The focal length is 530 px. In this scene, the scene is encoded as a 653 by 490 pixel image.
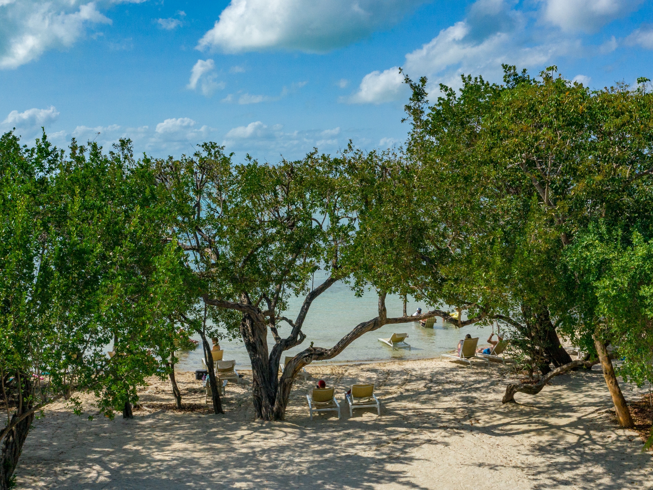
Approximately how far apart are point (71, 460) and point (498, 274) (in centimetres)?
958

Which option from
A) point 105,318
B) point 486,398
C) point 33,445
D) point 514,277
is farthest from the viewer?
point 486,398

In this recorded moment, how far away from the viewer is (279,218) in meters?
14.3

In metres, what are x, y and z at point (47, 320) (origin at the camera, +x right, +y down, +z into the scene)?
(-4.30, 1.16, 8.29)

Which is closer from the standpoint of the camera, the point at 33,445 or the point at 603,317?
the point at 603,317

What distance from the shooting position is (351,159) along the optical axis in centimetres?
1544

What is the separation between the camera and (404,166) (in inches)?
613

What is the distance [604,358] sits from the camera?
11.6 meters

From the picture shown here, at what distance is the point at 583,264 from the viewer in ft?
33.2

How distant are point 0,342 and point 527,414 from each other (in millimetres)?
12101

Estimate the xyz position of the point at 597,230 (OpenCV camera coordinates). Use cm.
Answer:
(556, -30, 1089)

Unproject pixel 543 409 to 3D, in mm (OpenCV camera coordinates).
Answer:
(5812, 4391, 14229)

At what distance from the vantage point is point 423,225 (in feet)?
41.1

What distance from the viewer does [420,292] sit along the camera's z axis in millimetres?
12584

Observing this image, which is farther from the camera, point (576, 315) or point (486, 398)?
point (486, 398)

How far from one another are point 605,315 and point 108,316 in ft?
27.7

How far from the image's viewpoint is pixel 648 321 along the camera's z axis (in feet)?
31.2

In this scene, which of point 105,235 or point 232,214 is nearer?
point 105,235

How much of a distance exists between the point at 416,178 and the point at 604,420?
24.4 feet

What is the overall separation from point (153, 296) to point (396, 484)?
5749 millimetres

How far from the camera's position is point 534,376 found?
17.2 m

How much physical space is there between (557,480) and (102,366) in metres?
8.47

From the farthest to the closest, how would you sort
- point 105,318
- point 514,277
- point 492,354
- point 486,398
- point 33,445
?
point 492,354
point 486,398
point 33,445
point 514,277
point 105,318
